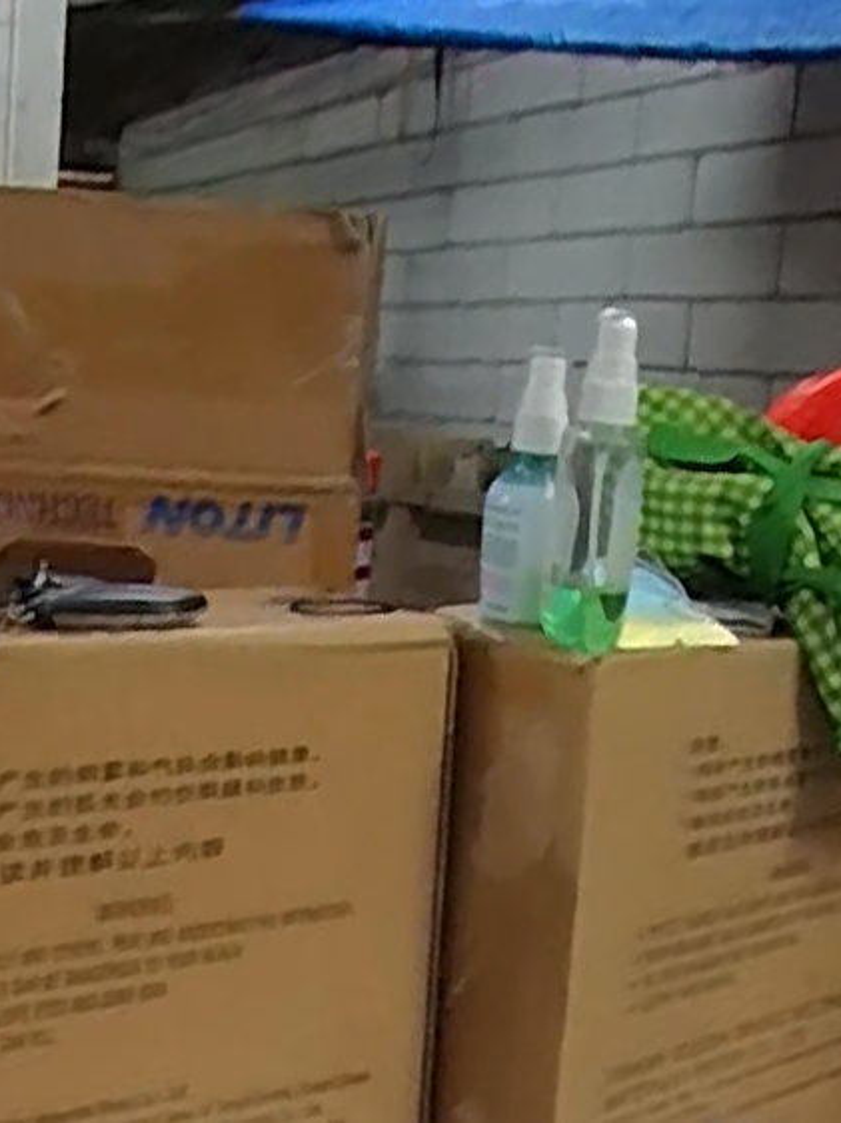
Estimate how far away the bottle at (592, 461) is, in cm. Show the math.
Edge pixels: (618, 309), (581, 654)
Physical size ≈ 14.3 cm
Size in pixels = √((618 - 581)² + (654 - 309)²) = 347 px
Focal length ≈ 1390 px
Depth = focal length · physical size / size in pixels = 1390 · 14.3 / 347 = 57.3 cm
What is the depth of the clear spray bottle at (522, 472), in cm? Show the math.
Edge pixels: (543, 349), (504, 624)
Physical size ≈ 12.1 cm
Size in pixels = √((543 - 504)² + (624 - 349)²) = 278 px
Depth = focal length · physical size / size in pixels = 1390 · 12.1 / 278 = 60.5 cm
